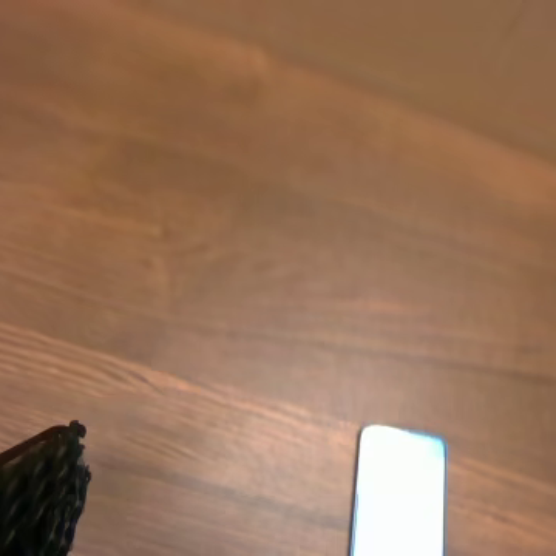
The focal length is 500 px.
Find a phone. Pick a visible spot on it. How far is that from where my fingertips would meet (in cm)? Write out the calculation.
Where the fingertips would meet: at (320, 456), depth ≈ 9.5 cm
Phone: at (397, 519), depth ≈ 39.8 cm
Ahead = object depth - fingertip depth = 39.8 - 9.5 = 30.3 cm
Right of the fingertips ≈ 5.8 cm
Down from the fingertips ≈ 15.8 cm
Distance = √(ahead² + right² + down²) = √(30.3² + 5.8² + 15.8²) = 34.7 cm
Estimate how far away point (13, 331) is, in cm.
39.0
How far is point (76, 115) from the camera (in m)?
0.478
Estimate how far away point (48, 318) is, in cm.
39.9
